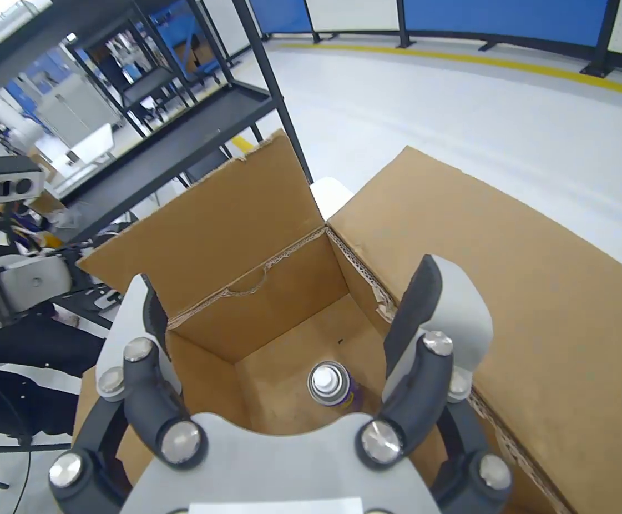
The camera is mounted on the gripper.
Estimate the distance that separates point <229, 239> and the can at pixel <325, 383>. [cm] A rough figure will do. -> About 19 centimeters, straight-line.
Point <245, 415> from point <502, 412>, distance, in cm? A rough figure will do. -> approx 29 centimeters
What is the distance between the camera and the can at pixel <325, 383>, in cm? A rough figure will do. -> Depth: 30 centimeters.
